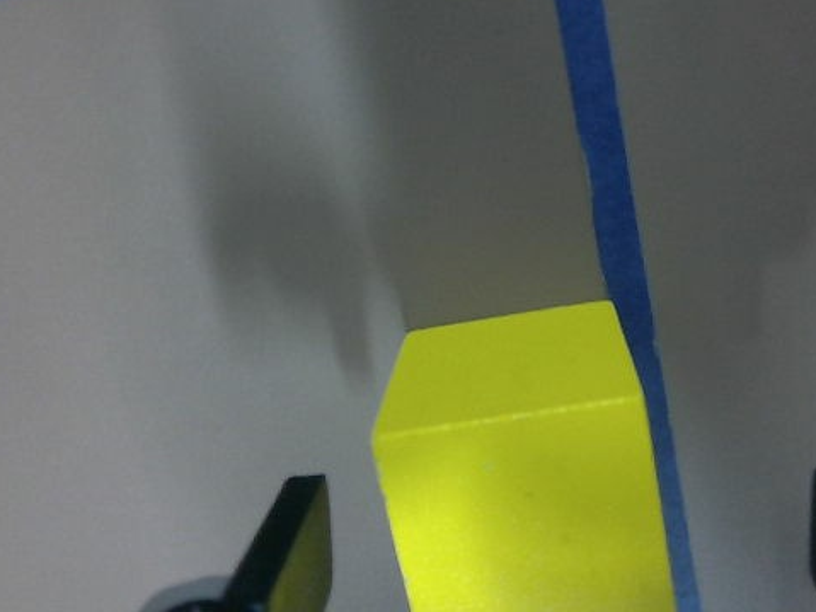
Operator: Estimate how far from the lens the block at column 517, row 459 is. No need to be exact. Reply in plain English.
Robot: From the lens, the block at column 517, row 459 is about 14 cm away.
Operator: For alignment with the block at column 517, row 459, what lateral step should the arm take? No need to be exact. Reply in plain English.
Robot: Lining my fingers up with the block at column 517, row 459 takes a sideways move of 1 cm left.
